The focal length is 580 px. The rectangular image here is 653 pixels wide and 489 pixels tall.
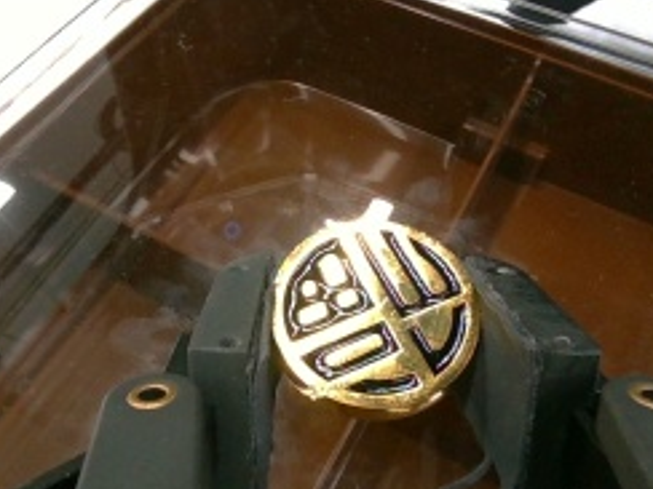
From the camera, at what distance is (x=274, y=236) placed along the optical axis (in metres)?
0.228

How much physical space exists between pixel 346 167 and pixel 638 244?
0.394ft

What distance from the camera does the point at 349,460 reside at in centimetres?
18.1

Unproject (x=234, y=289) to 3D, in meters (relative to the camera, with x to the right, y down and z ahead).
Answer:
(-0.014, 0.007, 0.090)

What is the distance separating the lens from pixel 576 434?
0.074 metres

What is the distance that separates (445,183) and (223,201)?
9.2cm

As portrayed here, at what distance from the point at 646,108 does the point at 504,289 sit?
0.487 feet

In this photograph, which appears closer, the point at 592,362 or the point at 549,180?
the point at 592,362

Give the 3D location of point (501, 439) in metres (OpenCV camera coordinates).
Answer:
(0.025, 0.028, 0.083)

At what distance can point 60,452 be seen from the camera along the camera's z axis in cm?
17.9

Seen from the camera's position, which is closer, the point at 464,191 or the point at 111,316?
the point at 111,316

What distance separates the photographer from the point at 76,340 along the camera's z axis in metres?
0.200

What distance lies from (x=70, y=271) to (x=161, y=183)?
2.10 inches

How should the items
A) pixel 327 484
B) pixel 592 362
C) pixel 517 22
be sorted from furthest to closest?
pixel 517 22, pixel 327 484, pixel 592 362

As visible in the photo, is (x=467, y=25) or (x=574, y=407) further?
(x=467, y=25)

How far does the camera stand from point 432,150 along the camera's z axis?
25.3 cm

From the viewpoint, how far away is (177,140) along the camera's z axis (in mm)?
247

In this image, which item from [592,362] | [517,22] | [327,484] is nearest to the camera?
[592,362]

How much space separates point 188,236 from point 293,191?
46 millimetres

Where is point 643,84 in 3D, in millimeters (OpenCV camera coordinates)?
(107, -54, 199)

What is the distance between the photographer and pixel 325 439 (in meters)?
0.185

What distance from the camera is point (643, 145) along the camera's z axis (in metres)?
0.213

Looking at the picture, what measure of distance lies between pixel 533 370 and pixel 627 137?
0.171 meters
